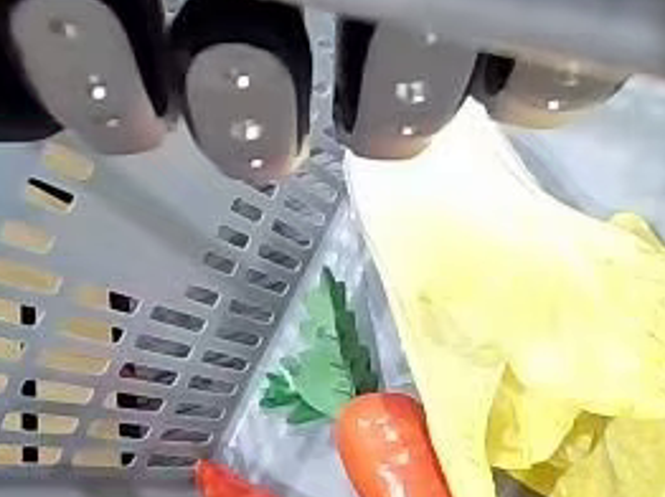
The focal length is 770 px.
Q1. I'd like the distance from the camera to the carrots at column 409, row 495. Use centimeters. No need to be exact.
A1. 32 centimeters

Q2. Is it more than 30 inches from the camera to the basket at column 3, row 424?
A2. No

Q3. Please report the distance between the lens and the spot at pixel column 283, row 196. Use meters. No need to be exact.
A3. 0.36 meters

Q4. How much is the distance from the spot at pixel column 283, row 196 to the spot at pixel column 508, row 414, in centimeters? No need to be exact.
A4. 14 centimeters

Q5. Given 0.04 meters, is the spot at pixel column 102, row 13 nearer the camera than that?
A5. No

